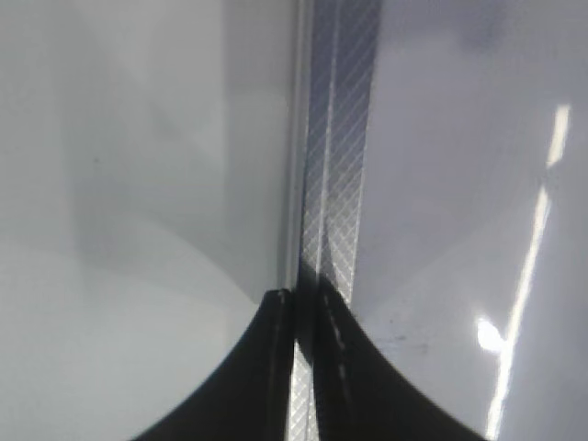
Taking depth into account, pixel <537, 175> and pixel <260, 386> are 13.0 cm apart.
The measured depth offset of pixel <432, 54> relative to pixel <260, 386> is 6.1 cm.
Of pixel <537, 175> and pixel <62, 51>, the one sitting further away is pixel <537, 175>.
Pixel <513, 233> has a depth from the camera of 16.6 cm.
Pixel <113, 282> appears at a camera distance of 13.8 cm.
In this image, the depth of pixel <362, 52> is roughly 13.2 cm.
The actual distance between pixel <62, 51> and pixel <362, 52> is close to 8.0 cm.
